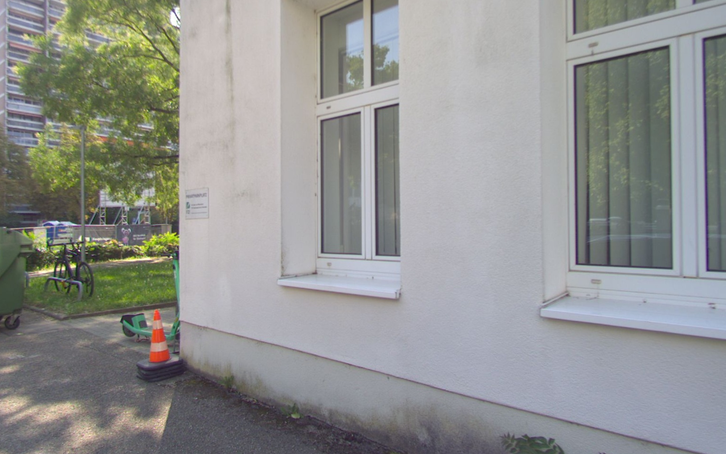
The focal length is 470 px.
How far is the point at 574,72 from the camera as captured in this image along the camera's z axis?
2693 mm

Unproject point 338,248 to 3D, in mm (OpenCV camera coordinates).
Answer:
(-214, 180, 4022)

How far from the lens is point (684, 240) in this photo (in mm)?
2919

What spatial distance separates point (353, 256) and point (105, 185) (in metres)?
19.4

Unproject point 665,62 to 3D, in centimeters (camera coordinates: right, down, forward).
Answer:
(180, -96, 294)

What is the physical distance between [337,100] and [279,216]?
106 cm

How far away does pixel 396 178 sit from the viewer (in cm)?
399

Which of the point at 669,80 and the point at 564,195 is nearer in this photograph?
the point at 564,195

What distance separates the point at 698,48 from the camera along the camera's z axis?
9.27 feet

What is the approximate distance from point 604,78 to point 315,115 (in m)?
2.15

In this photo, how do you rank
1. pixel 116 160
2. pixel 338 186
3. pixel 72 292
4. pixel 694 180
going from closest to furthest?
pixel 694 180, pixel 338 186, pixel 72 292, pixel 116 160

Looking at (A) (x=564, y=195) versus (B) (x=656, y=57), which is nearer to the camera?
(A) (x=564, y=195)

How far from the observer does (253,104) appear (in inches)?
155

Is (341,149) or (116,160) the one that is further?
(116,160)

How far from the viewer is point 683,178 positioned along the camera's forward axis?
2902 millimetres

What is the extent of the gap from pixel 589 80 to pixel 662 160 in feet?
2.37

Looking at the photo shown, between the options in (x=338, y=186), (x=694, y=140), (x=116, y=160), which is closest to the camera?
(x=694, y=140)

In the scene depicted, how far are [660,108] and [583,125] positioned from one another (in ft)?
2.14

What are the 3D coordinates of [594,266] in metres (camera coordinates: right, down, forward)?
(1.27, 0.21, 2.71)

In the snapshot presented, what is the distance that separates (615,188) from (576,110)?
1.54ft

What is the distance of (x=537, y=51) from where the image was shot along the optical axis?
2.50 meters

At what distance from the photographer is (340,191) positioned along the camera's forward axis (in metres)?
4.31

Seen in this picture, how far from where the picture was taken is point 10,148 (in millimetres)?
48179
